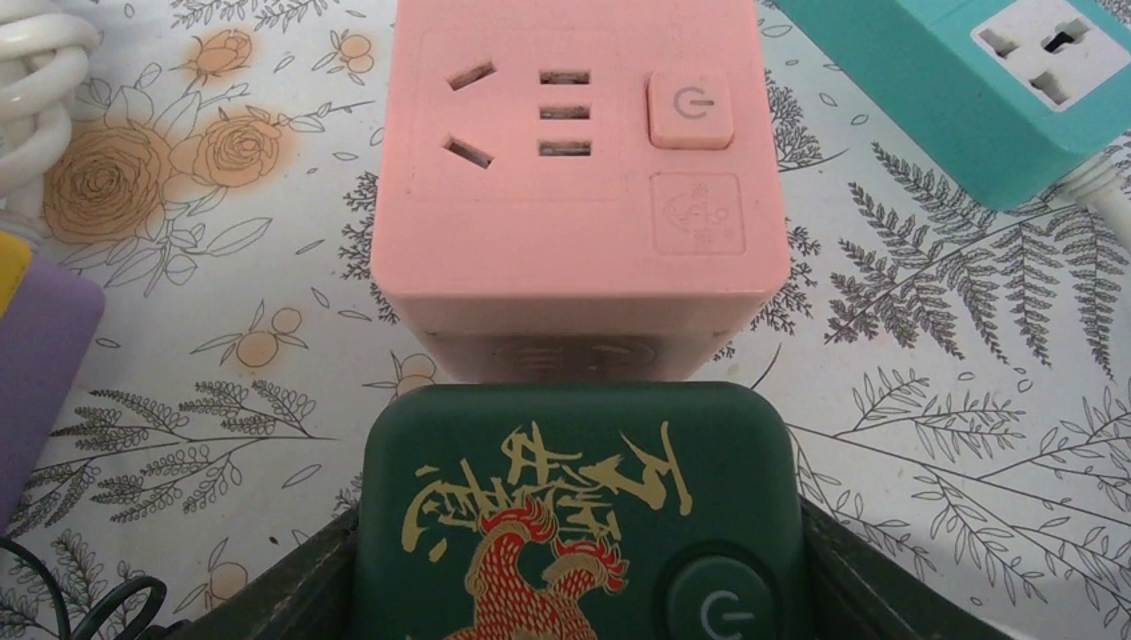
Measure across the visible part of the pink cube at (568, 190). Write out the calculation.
Physical span: about 5.8 cm
Edges: (379, 190), (779, 190)
Apparent span = 779 - 379 = 400 px
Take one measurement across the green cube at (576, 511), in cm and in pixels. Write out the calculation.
Physical span: about 5.6 cm
Edges: (362, 511), (799, 511)
Apparent span = 799 - 362 = 437 px
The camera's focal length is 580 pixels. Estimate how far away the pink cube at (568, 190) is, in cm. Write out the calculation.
Distance = focal length * physical span / apparent span = 580 * 5.8 / 400 = 8.4 cm
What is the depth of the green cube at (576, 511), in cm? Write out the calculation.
Distance = focal length * physical span / apparent span = 580 * 5.6 / 437 = 7.4 cm
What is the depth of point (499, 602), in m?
0.068
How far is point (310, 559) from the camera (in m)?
0.070
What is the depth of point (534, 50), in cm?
9.0
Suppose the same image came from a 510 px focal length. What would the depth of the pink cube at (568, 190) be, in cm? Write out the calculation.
Distance = focal length * physical span / apparent span = 510 * 5.8 / 400 = 7.4 cm
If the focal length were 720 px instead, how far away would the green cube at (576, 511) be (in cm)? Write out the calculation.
Distance = focal length * physical span / apparent span = 720 * 5.6 / 437 = 9.2 cm
